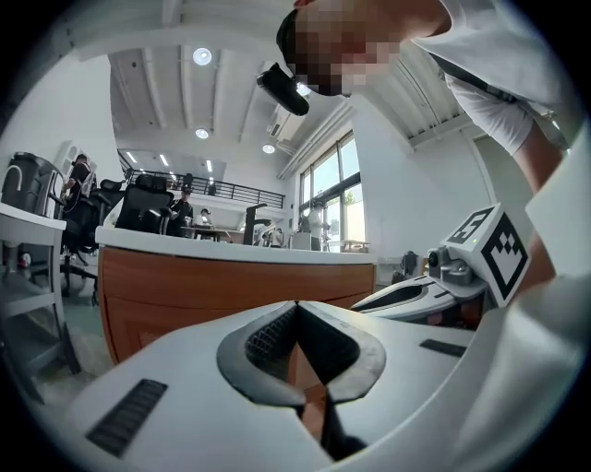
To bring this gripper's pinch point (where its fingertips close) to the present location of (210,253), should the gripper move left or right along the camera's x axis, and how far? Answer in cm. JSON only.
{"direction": "left", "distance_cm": 14.0}

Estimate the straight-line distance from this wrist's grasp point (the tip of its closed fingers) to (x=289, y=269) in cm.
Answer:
14.2

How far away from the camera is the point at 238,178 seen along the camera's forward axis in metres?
7.026

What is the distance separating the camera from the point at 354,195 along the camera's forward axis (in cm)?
411.9

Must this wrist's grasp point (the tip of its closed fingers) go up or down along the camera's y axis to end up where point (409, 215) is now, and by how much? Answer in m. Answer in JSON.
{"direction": "up", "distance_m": 0.394}

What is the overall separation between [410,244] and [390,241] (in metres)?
0.446

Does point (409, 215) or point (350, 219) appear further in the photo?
point (350, 219)

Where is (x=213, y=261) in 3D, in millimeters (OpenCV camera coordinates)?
(-126, 44, 192)

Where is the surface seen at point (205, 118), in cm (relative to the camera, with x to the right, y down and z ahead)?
(-450.4, -568.2, 496.9)

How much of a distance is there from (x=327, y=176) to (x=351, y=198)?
1.804 meters

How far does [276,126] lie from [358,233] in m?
4.968

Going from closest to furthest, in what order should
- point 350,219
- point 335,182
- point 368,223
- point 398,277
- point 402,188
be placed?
point 398,277 < point 402,188 < point 368,223 < point 350,219 < point 335,182

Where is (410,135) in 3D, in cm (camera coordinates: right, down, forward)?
(238.2, -202.1, 204.5)

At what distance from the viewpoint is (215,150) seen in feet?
20.691

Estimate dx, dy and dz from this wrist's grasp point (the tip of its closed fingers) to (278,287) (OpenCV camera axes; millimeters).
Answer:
(-40, 44, 126)

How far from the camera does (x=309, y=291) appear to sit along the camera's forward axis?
0.263m

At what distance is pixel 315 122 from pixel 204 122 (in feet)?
18.262

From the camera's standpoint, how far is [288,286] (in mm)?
245

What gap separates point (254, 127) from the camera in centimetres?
593.1

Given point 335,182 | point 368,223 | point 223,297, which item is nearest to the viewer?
point 223,297

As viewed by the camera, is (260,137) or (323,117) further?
(260,137)

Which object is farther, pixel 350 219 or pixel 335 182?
pixel 335 182

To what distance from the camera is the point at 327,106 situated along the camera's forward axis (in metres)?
4.289

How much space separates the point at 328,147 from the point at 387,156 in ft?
11.282

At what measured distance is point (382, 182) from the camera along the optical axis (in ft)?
9.430

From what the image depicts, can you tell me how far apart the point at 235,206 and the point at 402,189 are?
6.814 metres

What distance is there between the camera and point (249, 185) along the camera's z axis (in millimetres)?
7321
